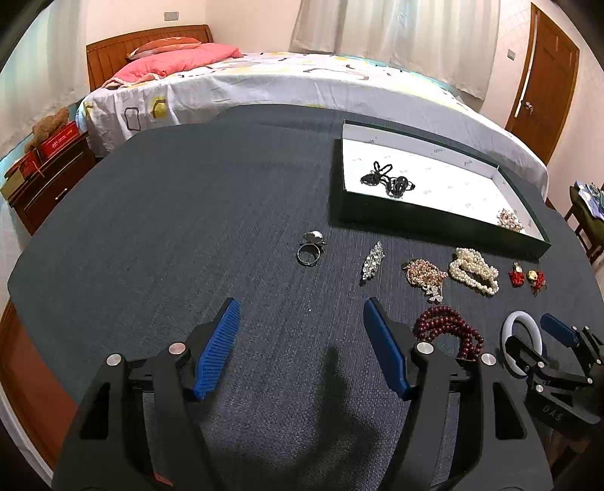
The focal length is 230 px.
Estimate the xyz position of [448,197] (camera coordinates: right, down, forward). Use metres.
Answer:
(0.203, -0.064, 0.273)

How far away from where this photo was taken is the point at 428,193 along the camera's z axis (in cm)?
27.3

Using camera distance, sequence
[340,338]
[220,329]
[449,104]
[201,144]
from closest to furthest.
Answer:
[220,329], [340,338], [201,144], [449,104]

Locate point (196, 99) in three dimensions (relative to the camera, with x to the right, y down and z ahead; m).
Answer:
(-0.335, -0.456, 0.575)

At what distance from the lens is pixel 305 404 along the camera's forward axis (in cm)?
11.9

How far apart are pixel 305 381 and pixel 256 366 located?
0.110ft

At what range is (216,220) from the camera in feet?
0.713

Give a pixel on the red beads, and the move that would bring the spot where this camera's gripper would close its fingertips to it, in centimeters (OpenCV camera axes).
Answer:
(449, 330), offset (11.8, 3.5, 1.9)

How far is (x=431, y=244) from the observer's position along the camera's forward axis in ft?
0.697

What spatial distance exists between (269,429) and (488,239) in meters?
0.283

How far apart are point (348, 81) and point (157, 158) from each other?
0.498 m

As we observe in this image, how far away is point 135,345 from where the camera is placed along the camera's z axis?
12.9 centimetres

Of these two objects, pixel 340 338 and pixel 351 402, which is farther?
pixel 340 338

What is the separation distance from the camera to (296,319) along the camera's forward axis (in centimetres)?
15.8

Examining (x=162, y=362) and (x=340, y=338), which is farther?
(x=340, y=338)

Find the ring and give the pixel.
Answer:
(310,247)

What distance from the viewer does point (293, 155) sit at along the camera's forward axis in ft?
1.009

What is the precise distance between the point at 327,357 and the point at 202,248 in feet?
0.452

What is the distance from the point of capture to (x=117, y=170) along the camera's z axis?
0.286 m

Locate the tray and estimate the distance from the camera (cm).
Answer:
[434, 224], 20.7 cm
